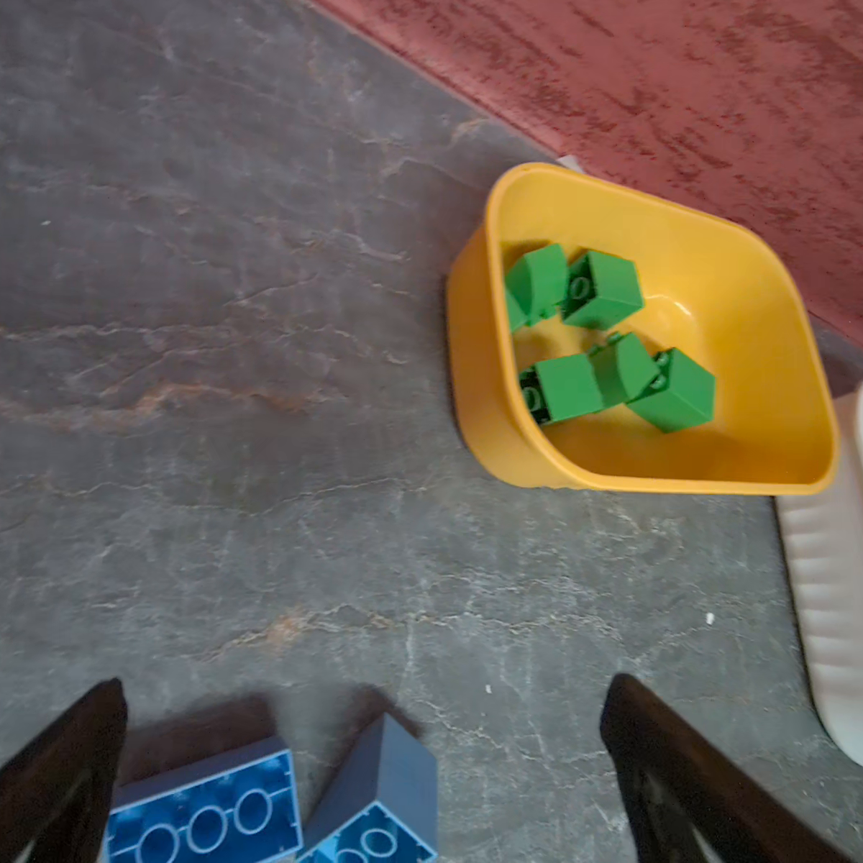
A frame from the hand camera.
Operator: The yellow-orange plastic tub located at x=722, y=310 is the destination. Which way should the oblong blue plastic lego brick located at x=213, y=810 be pushed: left or right?
Robot: right
Operator: In comparison to the yellow-orange plastic tub located at x=722, y=310, how is the oblong blue plastic lego brick located at x=213, y=810 placed relative to the camera: farther or closer?
Robot: closer
Operator: Vertically in the image, from the oblong blue plastic lego brick located at x=213, y=810 to the yellow-orange plastic tub located at x=722, y=310: up or down?
Robot: up
